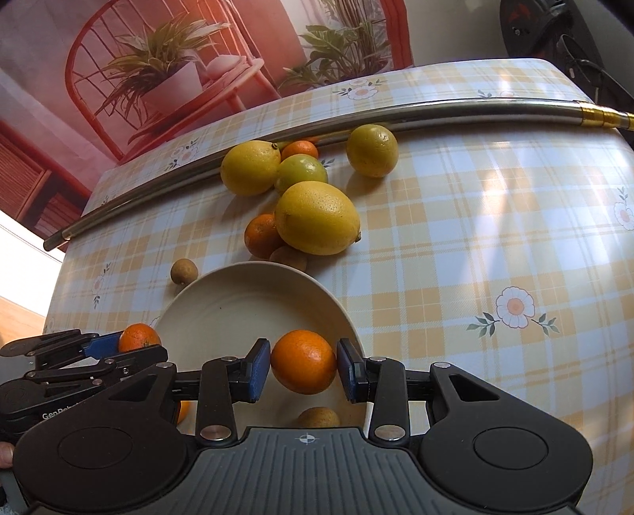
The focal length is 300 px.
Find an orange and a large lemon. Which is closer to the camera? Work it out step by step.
Orange: pixel (302, 358), depth ≈ 13.0 cm
Large lemon: pixel (317, 220), depth ≈ 19.5 cm
Compare the depths: 13.0 < 19.5
Closer to the camera: orange
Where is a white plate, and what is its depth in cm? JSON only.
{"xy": [243, 303], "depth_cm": 23.8}
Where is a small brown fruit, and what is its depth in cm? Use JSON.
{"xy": [183, 272], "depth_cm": 26.1}
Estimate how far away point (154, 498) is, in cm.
3.6
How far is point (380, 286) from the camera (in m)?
0.209
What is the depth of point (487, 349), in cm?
16.2
